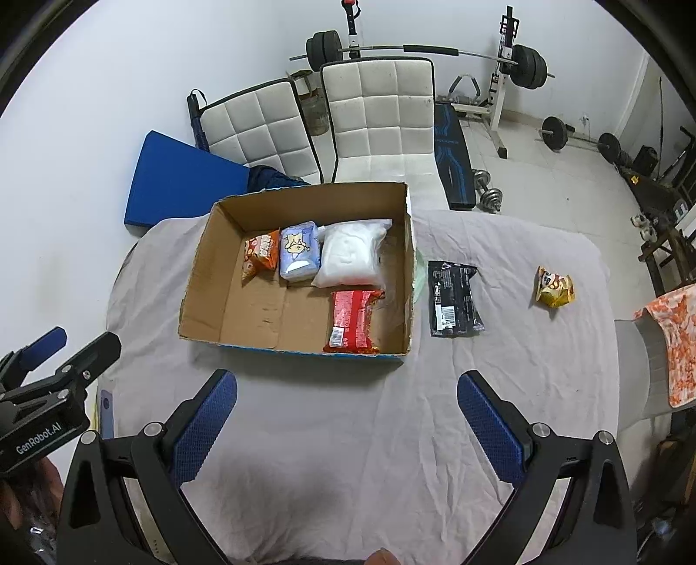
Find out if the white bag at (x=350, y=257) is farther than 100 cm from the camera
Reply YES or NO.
NO

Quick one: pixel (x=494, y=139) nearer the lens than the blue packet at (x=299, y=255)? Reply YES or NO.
NO

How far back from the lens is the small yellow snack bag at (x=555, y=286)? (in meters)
About 0.35 m.

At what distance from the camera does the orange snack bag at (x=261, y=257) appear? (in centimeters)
That's 44 cm.

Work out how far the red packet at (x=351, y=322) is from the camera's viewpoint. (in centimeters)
That's 39 cm.

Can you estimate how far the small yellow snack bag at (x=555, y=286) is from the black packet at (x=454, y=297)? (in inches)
roughly 7 in

